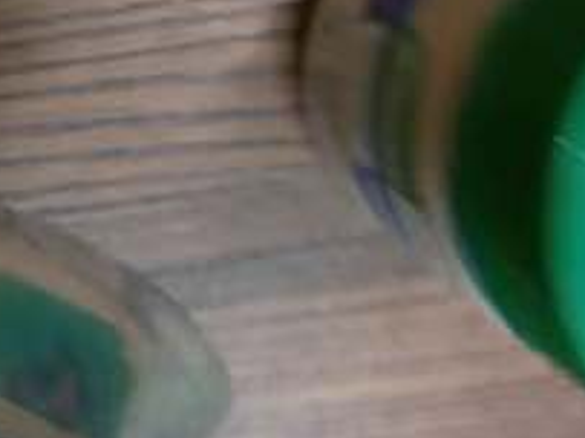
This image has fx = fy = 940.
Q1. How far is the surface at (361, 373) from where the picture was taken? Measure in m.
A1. In camera coordinates, the surface at (361, 373) has a depth of 0.199 meters.

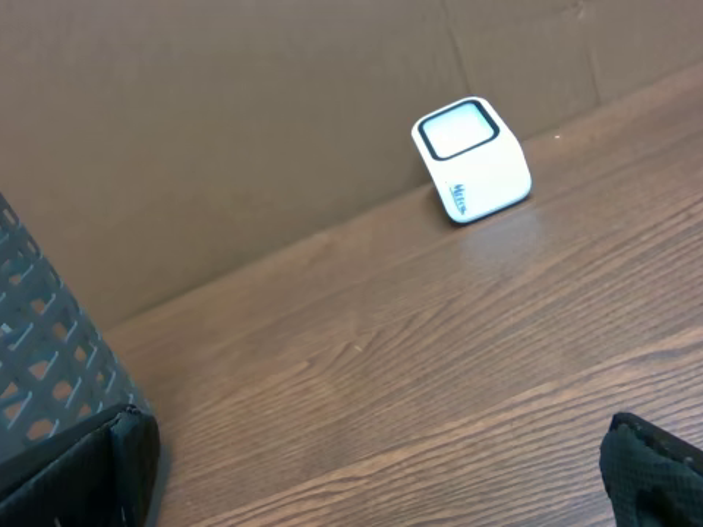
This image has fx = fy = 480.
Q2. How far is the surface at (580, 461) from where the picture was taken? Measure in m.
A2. In camera coordinates, the surface at (580, 461) has a depth of 0.238 meters.

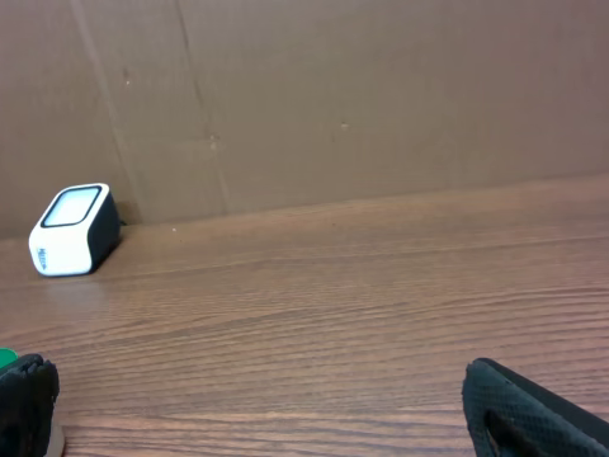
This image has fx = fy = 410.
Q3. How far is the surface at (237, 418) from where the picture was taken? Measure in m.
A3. In camera coordinates, the surface at (237, 418) has a depth of 0.303 meters.

